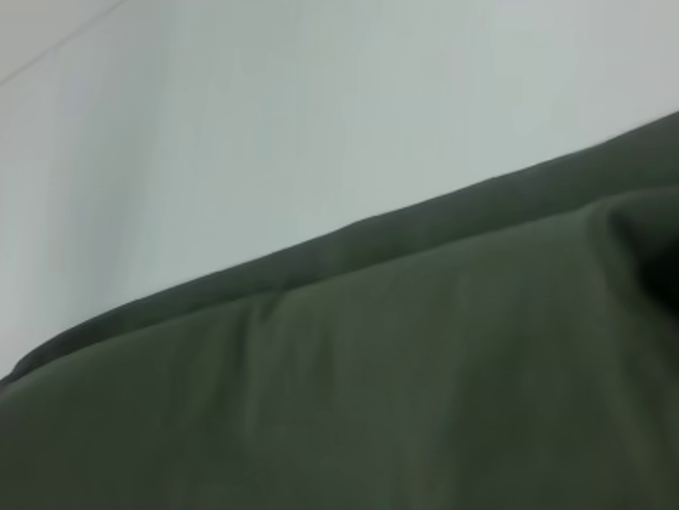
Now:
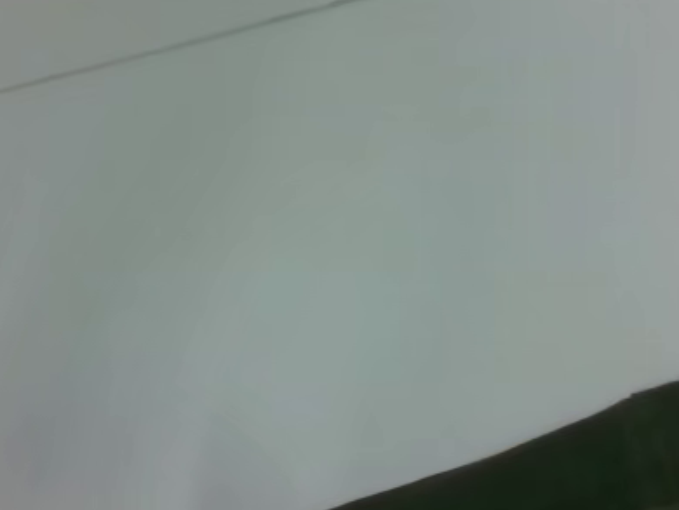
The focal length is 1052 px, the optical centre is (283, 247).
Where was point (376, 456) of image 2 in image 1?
[410, 176]
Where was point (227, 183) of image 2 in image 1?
[289, 13]
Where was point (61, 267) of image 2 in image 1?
[184, 118]
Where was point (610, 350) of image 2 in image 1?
[561, 42]
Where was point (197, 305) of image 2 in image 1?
[279, 112]
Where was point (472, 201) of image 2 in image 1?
out of view
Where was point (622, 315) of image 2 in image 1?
[568, 12]
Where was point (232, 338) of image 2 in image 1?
[306, 128]
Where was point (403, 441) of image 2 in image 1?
[427, 159]
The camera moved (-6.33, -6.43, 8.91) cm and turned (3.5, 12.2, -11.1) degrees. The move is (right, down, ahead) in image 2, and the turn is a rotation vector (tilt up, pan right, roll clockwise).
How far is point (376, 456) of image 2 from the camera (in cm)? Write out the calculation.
Same point in image 1: (410, 176)
Lens distortion: small
With the camera's turn undone = (410, 176) rotated by (-3.5, -12.2, 11.1) degrees = (191, 244)
Parallax in y = 244 - 456 = -212 px
Pixels from centre = 244 - 247 = -3 px
Depth = (focal length × move down - pixels from centre × move ahead) / parallax = (1052 × (-6.43) - (-3) × 8.91) / (-212) = (-6764.36 - (-26.73)) / (-212) = -6737.63 / (-212) = 31.8 cm
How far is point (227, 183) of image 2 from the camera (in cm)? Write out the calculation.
Same point in image 1: (289, 13)
Lens distortion: small
With the camera's turn undone = (289, 13) rotated by (-3.5, -12.2, 11.1) degrees = (104, 60)
Parallax in x = 104 - 227 = -123 px
Pixels from centre = 104 - 283 = -179 px
Depth = (focal length × move right - pixels from centre × move ahead) / parallax = (1052 × (-6.33) - (-179) × 8.91) / (-123) = (-6659.16 - (-1594.89)) / (-123) = -5064.27 / (-123) = 41.2 cm
